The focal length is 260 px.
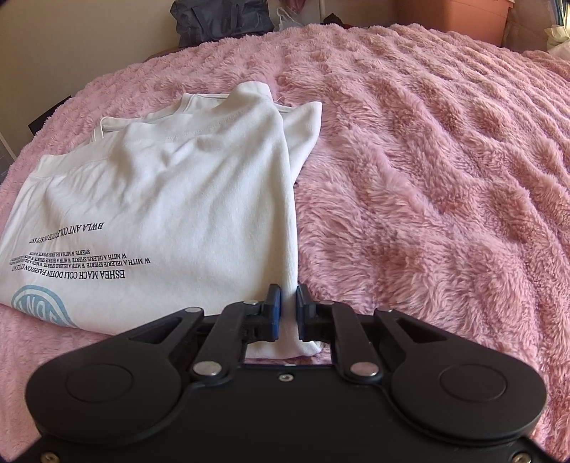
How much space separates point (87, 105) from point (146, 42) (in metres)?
1.20

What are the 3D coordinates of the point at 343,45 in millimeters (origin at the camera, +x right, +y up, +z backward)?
(120, 377, -440)

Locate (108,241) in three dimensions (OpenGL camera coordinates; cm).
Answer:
(-14.9, -1.0, -18.6)

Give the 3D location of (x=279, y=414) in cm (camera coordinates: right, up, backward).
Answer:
(-0.1, -3.7, -4.3)

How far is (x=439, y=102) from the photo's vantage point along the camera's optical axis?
26.3cm

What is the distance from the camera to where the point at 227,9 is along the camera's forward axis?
38.72 inches

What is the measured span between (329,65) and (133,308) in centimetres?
40.7

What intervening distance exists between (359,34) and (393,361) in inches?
31.09

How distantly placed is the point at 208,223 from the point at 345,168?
0.12m

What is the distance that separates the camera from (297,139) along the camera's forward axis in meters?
0.25

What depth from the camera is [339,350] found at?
6.4cm

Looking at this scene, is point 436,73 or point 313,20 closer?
point 436,73

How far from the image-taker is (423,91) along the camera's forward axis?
28.4cm

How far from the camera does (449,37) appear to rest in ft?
1.66

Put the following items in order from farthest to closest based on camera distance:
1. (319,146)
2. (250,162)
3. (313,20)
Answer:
1. (313,20)
2. (319,146)
3. (250,162)

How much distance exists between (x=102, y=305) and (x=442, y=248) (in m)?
0.26

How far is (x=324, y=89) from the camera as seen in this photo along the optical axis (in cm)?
30.2

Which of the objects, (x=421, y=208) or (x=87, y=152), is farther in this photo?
(x=87, y=152)

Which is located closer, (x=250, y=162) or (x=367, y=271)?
(x=367, y=271)

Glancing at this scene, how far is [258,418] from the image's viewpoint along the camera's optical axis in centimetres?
4.2

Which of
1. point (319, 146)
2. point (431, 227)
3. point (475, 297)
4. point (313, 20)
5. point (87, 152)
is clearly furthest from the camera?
point (313, 20)

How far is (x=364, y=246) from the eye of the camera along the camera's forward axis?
0.18 metres

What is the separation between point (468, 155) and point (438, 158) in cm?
5.0
